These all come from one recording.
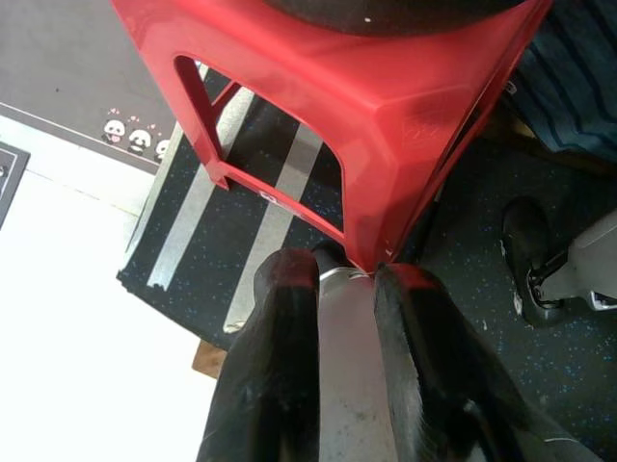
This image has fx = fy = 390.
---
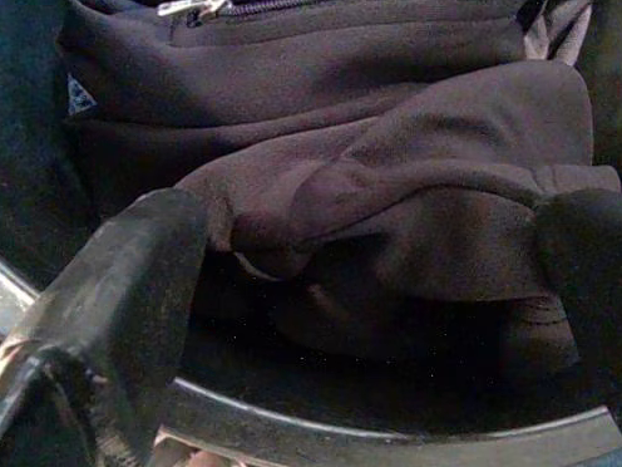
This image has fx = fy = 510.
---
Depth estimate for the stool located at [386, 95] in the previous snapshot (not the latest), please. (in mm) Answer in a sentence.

Seen from the camera, the stool located at [386, 95] in the previous snapshot (not the latest) lies at a depth of 210 millimetres.

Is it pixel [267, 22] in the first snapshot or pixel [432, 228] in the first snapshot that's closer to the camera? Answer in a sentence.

Of pixel [267, 22] in the first snapshot and pixel [432, 228] in the first snapshot, nearest the camera position is pixel [267, 22] in the first snapshot.

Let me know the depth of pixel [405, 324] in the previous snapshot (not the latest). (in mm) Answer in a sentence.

Relative to the camera, pixel [405, 324] in the previous snapshot (not the latest) sits at a depth of 70 millimetres.

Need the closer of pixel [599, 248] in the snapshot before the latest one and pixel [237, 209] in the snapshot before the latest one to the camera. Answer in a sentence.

Between pixel [599, 248] in the snapshot before the latest one and pixel [237, 209] in the snapshot before the latest one, the one closer to the camera is pixel [599, 248] in the snapshot before the latest one.

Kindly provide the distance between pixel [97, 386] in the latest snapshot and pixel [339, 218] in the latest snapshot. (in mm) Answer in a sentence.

The distance of pixel [97, 386] in the latest snapshot from pixel [339, 218] in the latest snapshot is about 66 millimetres.

